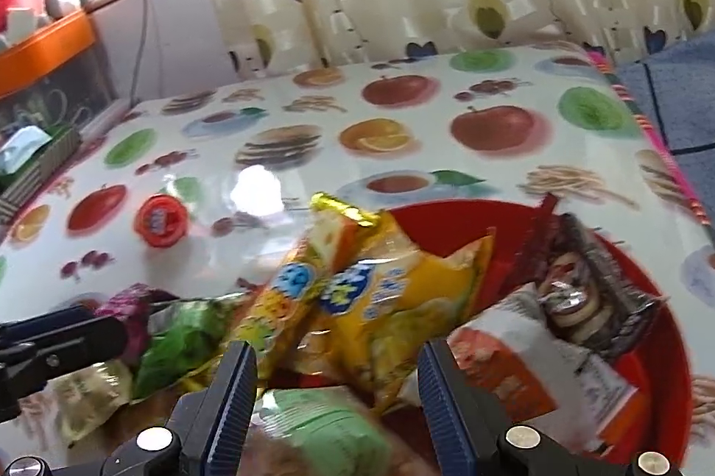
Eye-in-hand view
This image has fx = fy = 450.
If a second camera were placed far out along the first camera's view direction, facing back at it, which object would it see as closer, the orange jelly cup or the blurred green cookie pack?

The orange jelly cup

Is it true that the part of the red basket near column 667, row 344 is anywhere but the right half of the image?

No

Was the camera aimed too far left to have the orange jelly cup centred?

No

If the gripper drifted off the blurred green cookie pack and ended up over the orange jelly cup, which way did it drift, left or right?

Left

If the red basket near column 667, row 344 were shoved to the right across the picture, would it head toward the middle or the edge?

The edge

